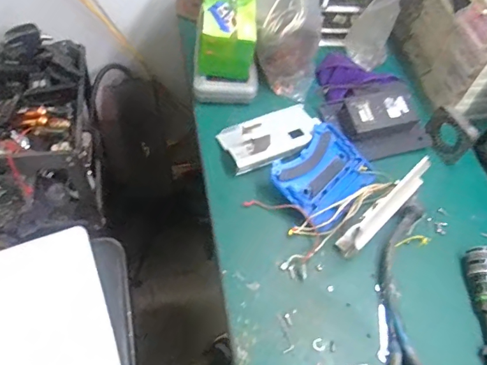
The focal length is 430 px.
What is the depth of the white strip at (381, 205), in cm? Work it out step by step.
Edges: (430, 161), (342, 252)
True size ≈ 21.8 cm
Size in pixels = sqrt((430 - 342)^2 + (252 - 161)^2) = 127 px
Depth = focal length * true size / size in pixels = 430 * 21.8 / 127 = 73.8 cm
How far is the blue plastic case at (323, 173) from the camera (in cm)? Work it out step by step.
Edges: (289, 202), (354, 145)
True size ≈ 16.0 cm
Size in pixels = sqrt((354 - 289)^2 + (202 - 145)^2) = 86 px
Depth = focal length * true size / size in pixels = 430 * 16.0 / 86 = 80.0 cm
